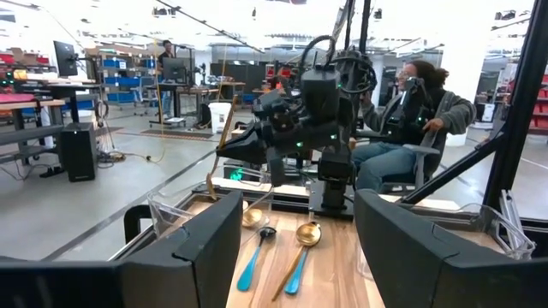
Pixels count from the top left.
the light-blue handle at column 292, row 287 forward separation from the jaw tips along the approach axis (cm): 25
